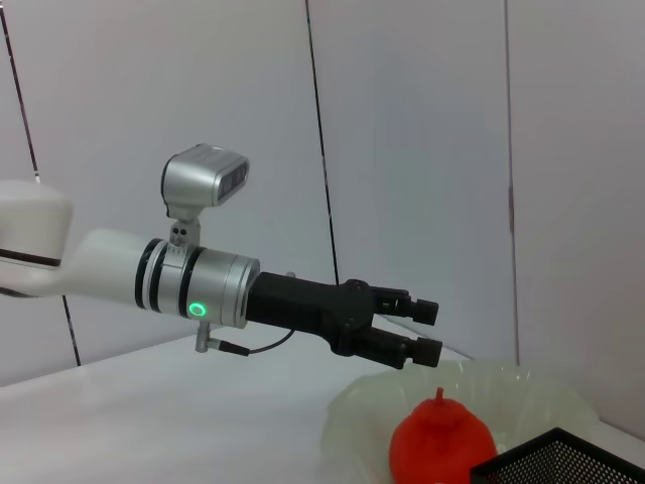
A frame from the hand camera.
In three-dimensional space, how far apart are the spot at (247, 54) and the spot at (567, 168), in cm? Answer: 50.3
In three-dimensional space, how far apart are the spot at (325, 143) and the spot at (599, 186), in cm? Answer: 48.5
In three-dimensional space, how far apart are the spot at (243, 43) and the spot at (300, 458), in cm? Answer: 57.4
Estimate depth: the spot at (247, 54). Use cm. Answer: 86.9
